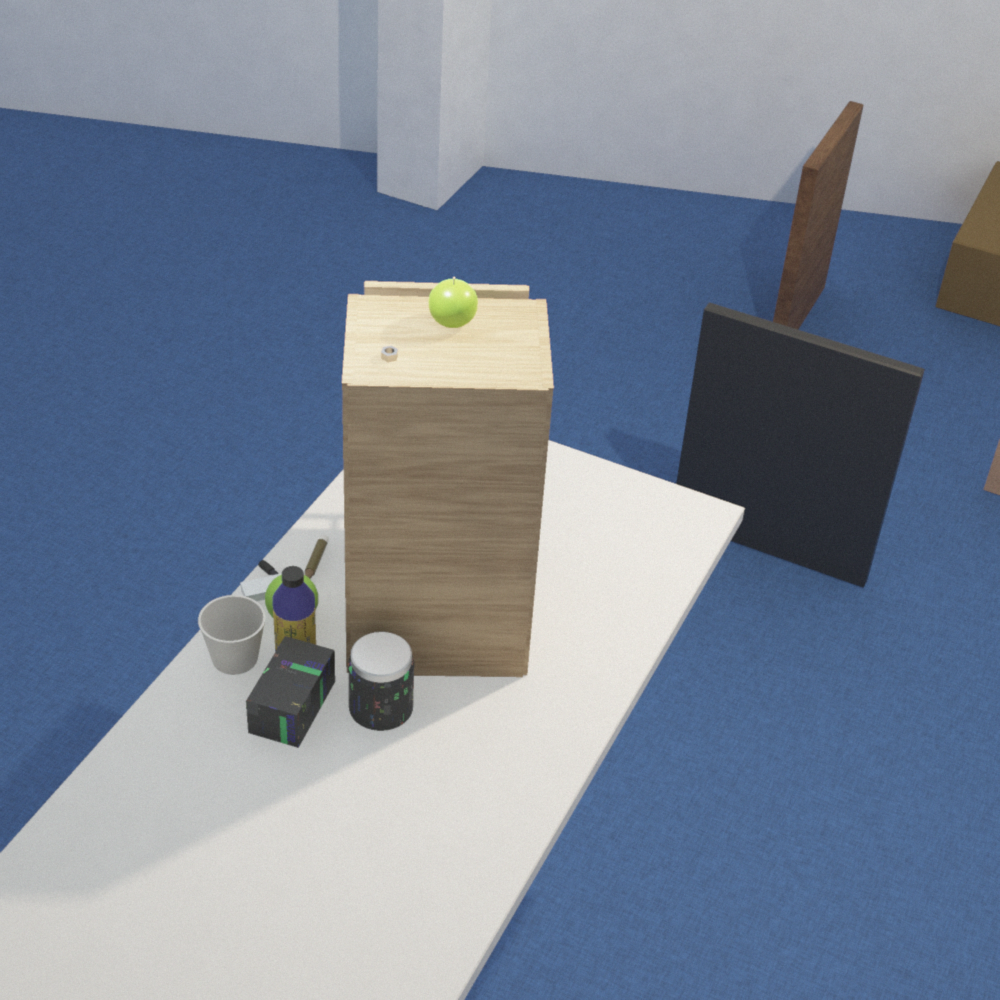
[request] camera to the jar at column 381, row 681 distance pls
No need to be exact.
[reply] 219 centimetres
[request] Kindly provide the distance between the bottle at column 294, row 608 and the jar at column 381, row 681. No need to be exact.
[reply] 17 centimetres
[request] Any idea how far the cup at column 232, row 632 is from the marker at column 316, row 556? No need to be exact.
[reply] 20 centimetres
